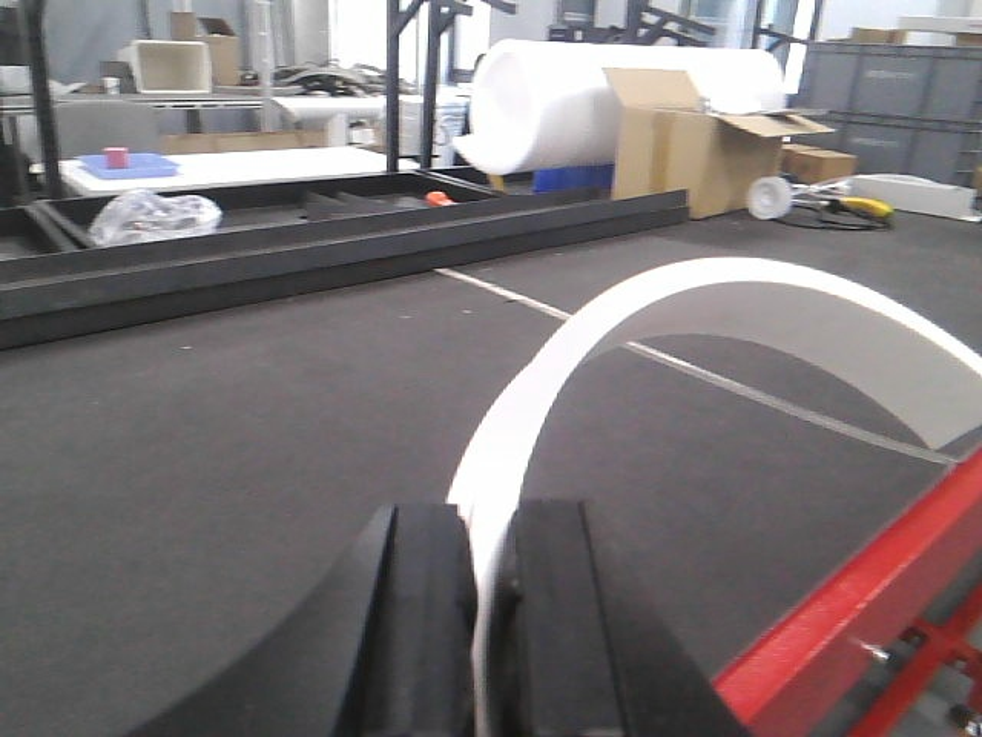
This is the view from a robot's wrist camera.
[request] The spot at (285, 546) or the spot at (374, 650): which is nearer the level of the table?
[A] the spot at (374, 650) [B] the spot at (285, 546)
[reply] B
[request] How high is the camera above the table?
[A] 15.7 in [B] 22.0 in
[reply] A
